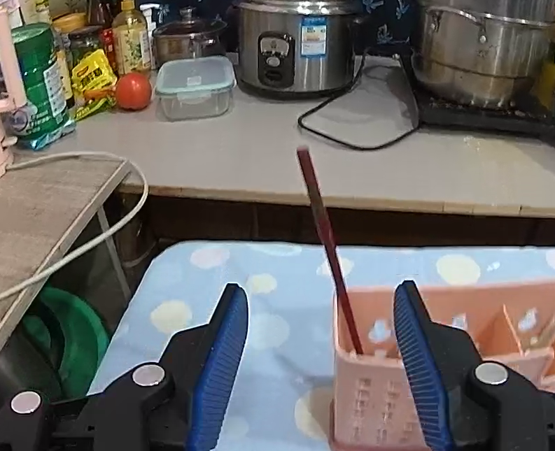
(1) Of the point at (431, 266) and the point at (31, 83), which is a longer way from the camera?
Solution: point at (31, 83)
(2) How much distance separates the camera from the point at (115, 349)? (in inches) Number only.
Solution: 16.6
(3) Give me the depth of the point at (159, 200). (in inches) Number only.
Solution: 29.7
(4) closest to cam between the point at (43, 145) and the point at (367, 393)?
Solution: point at (367, 393)
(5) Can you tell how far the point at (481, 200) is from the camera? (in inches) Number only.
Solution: 21.6
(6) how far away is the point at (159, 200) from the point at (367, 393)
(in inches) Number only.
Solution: 23.0
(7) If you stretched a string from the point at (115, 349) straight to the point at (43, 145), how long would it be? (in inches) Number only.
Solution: 17.7
